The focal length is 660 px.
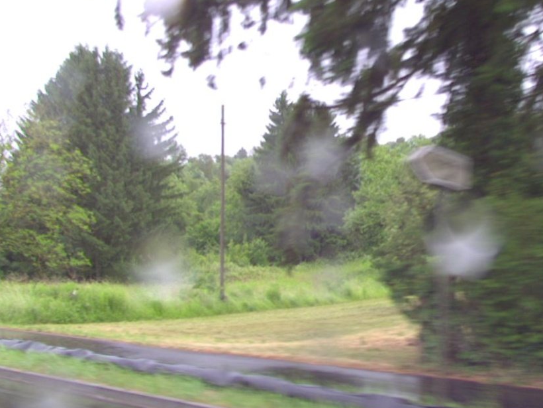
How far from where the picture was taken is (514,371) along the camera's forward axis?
900cm

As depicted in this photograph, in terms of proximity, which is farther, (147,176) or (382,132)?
(147,176)

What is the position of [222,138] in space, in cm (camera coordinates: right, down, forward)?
(-255, -332, 3618)

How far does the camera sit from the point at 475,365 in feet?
31.5

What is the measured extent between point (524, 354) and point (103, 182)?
50166 millimetres

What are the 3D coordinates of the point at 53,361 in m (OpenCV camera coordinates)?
(-3.83, 2.72, 11.90)

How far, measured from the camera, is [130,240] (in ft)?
187

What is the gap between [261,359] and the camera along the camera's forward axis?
12017 mm

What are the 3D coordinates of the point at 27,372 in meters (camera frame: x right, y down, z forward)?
(-4.12, 2.79, 11.41)

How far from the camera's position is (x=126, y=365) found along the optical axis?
34.9 feet

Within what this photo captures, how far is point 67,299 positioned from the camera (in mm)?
28905

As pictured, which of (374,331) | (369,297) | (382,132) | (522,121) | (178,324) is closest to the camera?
(522,121)

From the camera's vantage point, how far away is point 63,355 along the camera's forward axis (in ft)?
39.7

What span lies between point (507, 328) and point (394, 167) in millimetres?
52925

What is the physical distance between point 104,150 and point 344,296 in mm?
24393

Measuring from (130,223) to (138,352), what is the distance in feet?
145

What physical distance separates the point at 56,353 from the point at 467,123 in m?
8.53

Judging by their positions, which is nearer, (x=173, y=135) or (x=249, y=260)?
(x=173, y=135)

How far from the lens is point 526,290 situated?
9217 millimetres

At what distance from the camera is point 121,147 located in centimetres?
5734

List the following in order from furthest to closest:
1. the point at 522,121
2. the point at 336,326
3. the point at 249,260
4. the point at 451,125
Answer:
the point at 249,260 > the point at 336,326 > the point at 451,125 > the point at 522,121

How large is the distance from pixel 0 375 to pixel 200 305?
22.2 metres

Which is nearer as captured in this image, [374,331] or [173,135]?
[374,331]
